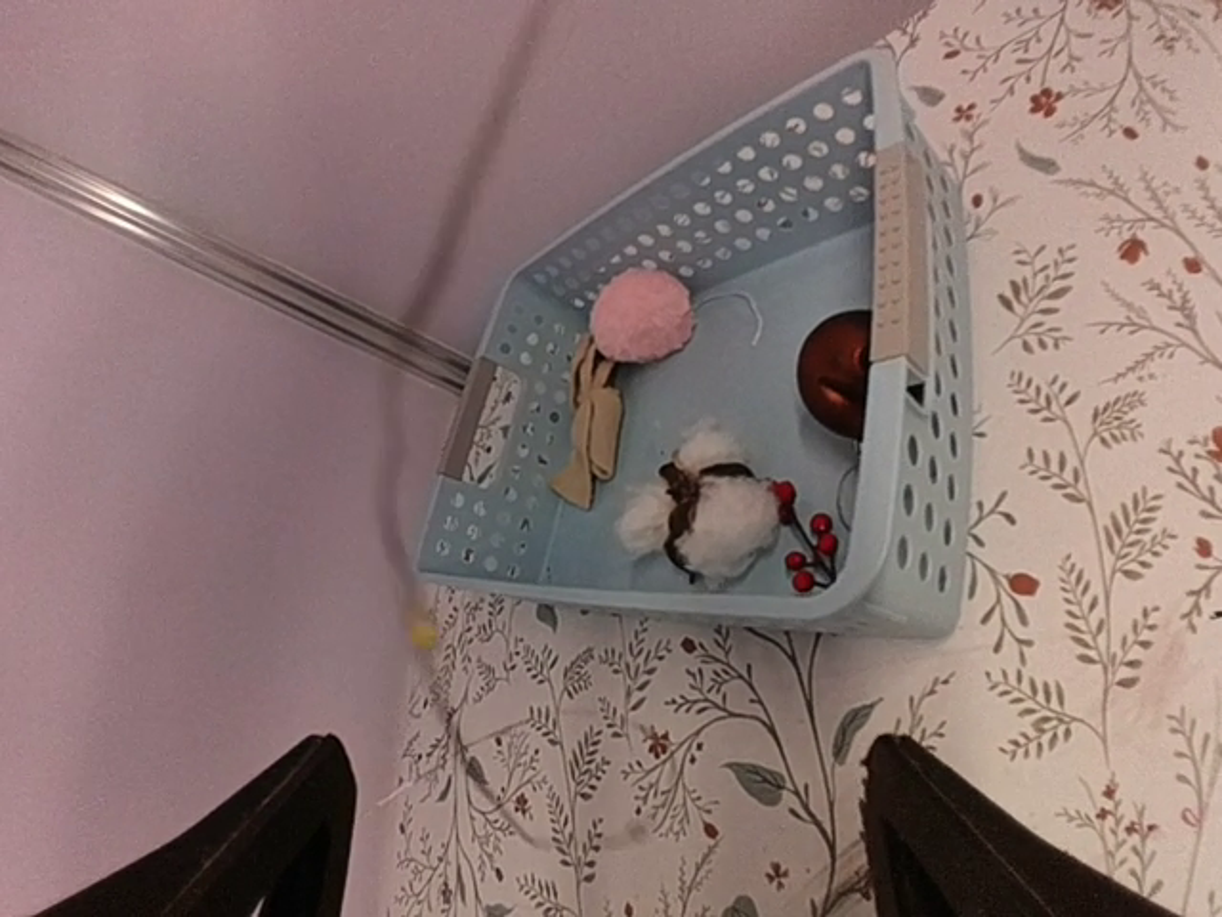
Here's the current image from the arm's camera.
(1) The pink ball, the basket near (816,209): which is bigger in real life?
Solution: The basket
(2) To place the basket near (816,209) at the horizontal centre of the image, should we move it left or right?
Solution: Left
